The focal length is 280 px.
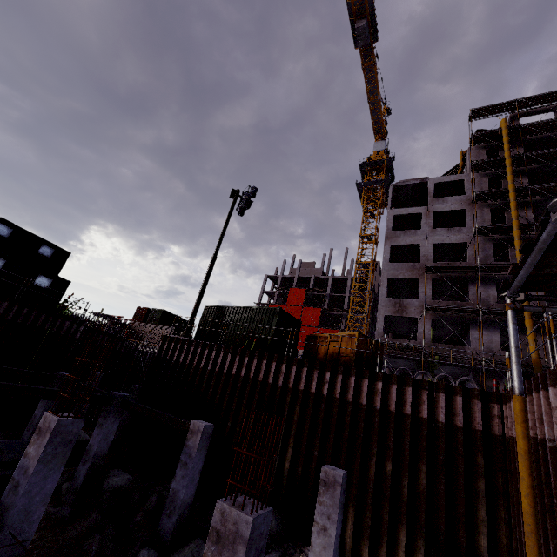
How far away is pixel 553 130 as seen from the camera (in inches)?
1100

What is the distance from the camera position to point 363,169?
2008 inches

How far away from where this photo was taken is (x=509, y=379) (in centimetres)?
905

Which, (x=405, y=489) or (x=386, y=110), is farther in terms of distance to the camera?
(x=386, y=110)

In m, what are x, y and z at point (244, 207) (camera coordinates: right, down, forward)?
(-2.58, -5.32, 20.88)

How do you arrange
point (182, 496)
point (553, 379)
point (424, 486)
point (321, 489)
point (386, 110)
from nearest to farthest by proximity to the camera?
point (553, 379), point (321, 489), point (424, 486), point (182, 496), point (386, 110)

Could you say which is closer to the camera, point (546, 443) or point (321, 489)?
point (546, 443)

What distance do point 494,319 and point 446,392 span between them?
18387 millimetres

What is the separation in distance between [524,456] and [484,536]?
8.48 m

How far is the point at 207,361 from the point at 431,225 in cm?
2650

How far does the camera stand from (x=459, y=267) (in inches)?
985

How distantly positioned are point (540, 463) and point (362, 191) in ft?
162

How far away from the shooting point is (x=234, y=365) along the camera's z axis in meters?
13.4

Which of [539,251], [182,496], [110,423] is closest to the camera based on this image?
[539,251]

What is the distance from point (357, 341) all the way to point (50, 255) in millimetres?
24286

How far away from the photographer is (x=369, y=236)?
4516cm

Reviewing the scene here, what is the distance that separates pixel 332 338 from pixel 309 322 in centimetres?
4115

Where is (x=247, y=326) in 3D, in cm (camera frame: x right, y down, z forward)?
(-172, 270, 1554)

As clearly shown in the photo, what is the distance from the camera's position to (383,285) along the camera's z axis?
28438mm

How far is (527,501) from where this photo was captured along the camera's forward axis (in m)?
2.24

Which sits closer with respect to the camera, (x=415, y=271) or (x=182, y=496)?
(x=182, y=496)

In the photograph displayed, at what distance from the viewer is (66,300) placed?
2378cm

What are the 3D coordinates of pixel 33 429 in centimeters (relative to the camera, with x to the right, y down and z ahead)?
(-1206, 743, 1371)
